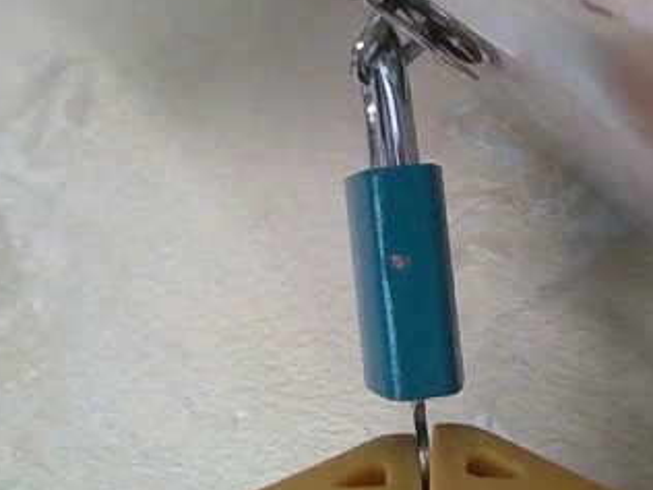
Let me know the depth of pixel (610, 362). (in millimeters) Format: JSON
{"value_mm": 117}
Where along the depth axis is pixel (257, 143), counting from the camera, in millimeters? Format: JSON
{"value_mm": 173}
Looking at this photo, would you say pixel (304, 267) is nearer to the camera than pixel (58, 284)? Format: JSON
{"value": true}
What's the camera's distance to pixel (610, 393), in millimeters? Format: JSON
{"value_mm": 116}
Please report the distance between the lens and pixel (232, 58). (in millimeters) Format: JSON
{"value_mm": 188}
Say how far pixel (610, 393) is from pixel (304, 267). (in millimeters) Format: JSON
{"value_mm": 62}
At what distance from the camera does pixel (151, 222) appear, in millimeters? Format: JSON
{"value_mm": 183}
